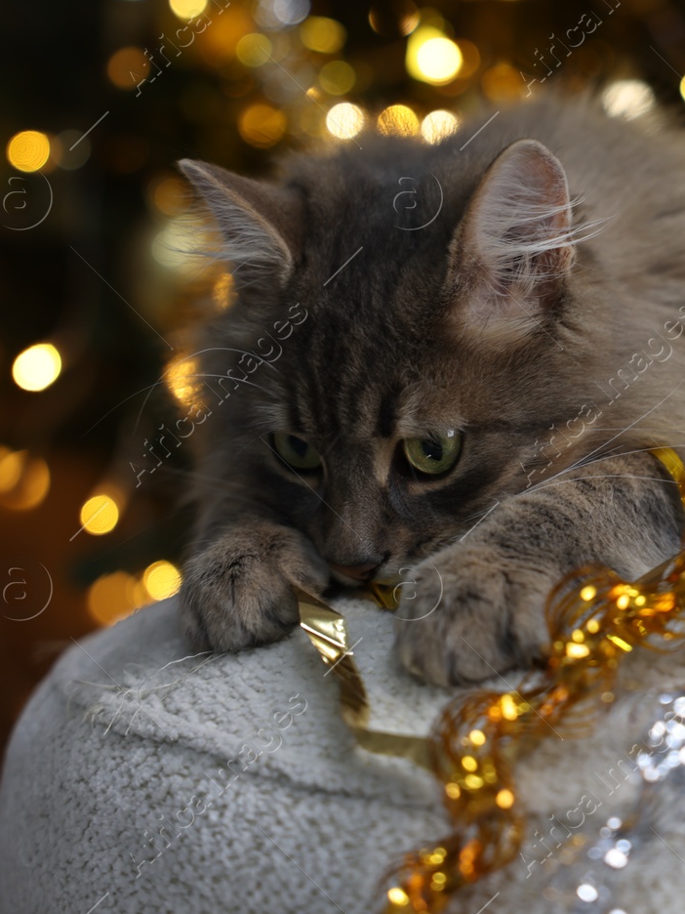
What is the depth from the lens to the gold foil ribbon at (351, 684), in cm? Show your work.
Edge pixels: (297, 588), (422, 766)
Actual size parallel to the image plane ≈ 5.8 cm
Size in the image = √((422 − 297)² + (766 − 588)²) = 218 px
Focal length ≈ 1980 px
Distance = focal length × actual size / size in the image = 1980 × 5.8 / 218 = 52.7 cm
